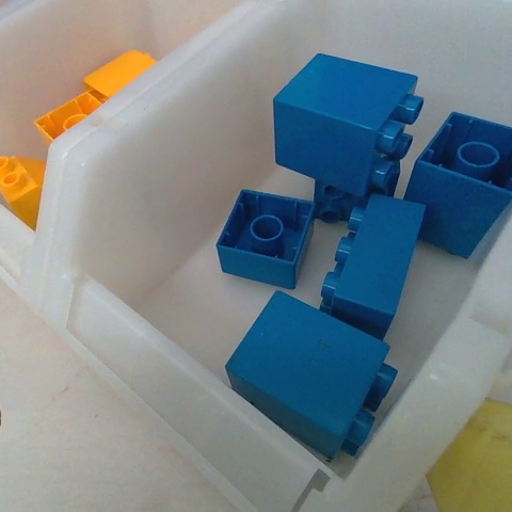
How far should I advance the hand so its fingertips are level with the small blue studded plastic bricks at column 319, row 368? 2.3 cm
what correction lines the end effector up with the yellow-orange studded bricks at column 63, row 112? horizontal and vertical left: 7.4 cm, then up: 4.1 cm
How far does the small blue studded plastic bricks at column 319, row 368 sit to either side of the jaws? right: 3.2 cm
How far forward, along the gripper's axis, is the long white plastic three-compartment tray at column 116, row 321 from the tips of the jaws? 3.6 cm
To get my fingers lined up with the long white plastic three-compartment tray at column 116, row 321, which way and how far do I move sideways? left: 2.7 cm
camera to the yellow-orange studded bricks at column 63, row 112 distance pls 21.8 cm
